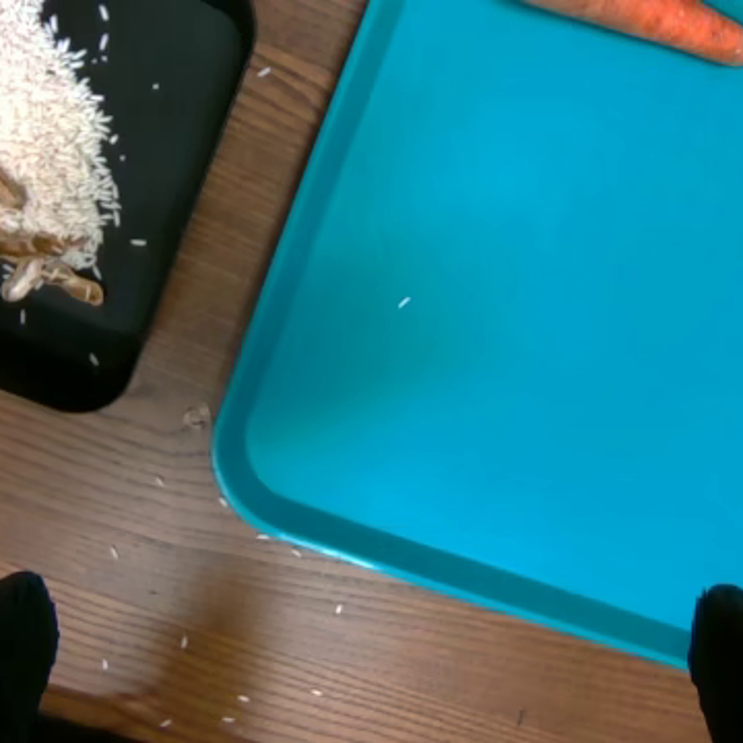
TCP line-up move for the black tray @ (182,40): 8.0 centimeters to the left and 7.5 centimeters up.
gripper advance needed to reach the carrot: 23.7 centimeters.
TCP line-up move for the carrot: 13.8 centimeters to the right and 7.8 centimeters up.
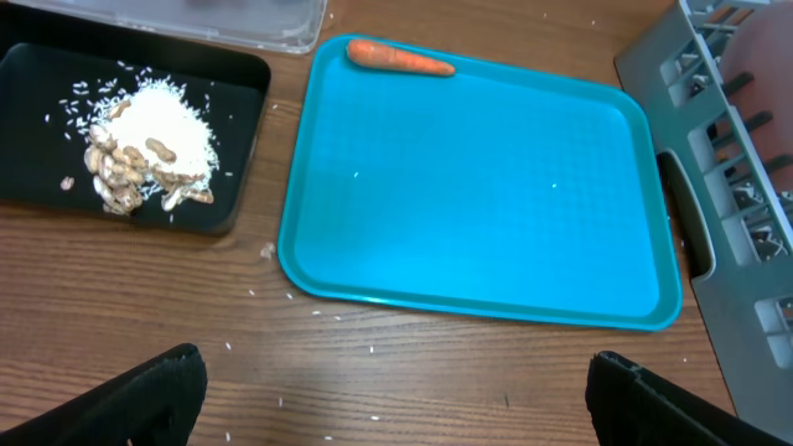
TCP line-up move for the carrot: 2.7 centimeters to the left and 4.5 centimeters up.
gripper advance needed to reach the carrot: 40.5 centimeters.
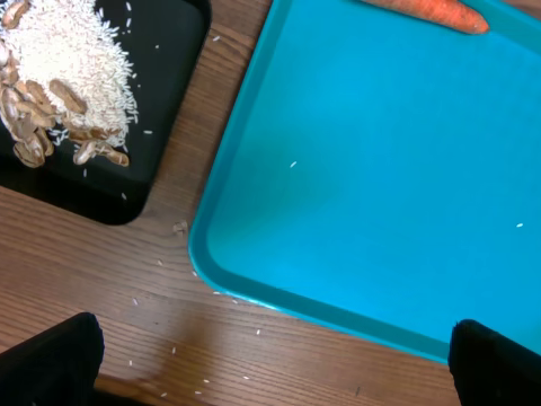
TCP line-up move for the black tray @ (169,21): 8.2 centimeters to the left and 7.5 centimeters up.
gripper advance needed to reach the black tray: 23.8 centimeters.
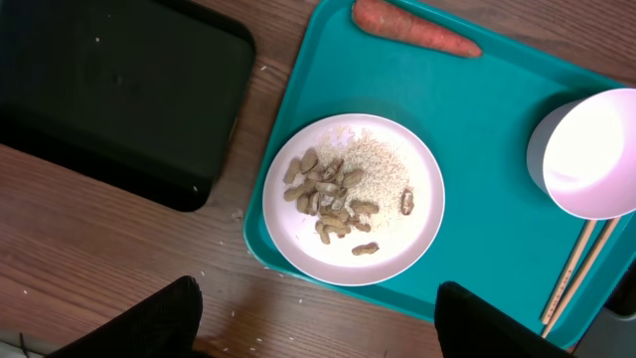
TCP line-up move for the carrot: 5.4 centimeters to the right and 7.5 centimeters up.
gripper advance needed to reach the carrot: 24.3 centimeters.
